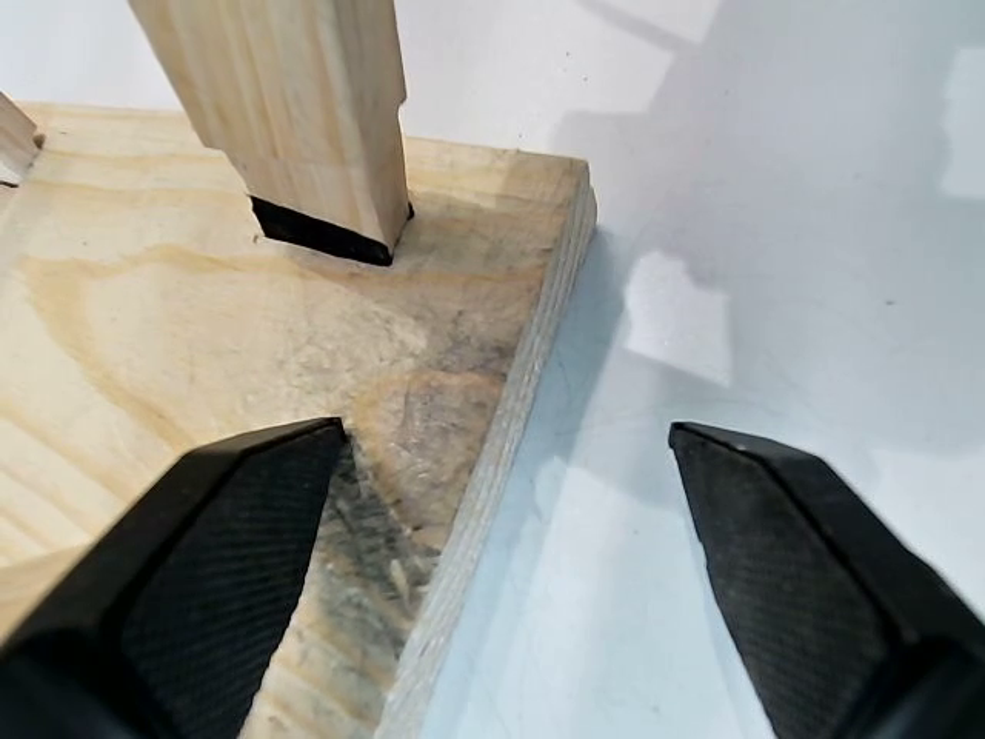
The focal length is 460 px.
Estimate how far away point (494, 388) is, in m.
0.09
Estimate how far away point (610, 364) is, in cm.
12.0
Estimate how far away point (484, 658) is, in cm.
10.3
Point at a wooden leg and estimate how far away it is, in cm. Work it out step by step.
Location: (19, 150)
Edges: (19, 110), (19, 183)
Apparent span = 183 − 110 = 73 px
Actual span ≈ 2.2 cm
Distance from the camera = focal length × actual span ÷ apparent span = 460 × 2.2 ÷ 73 = 13.9 cm
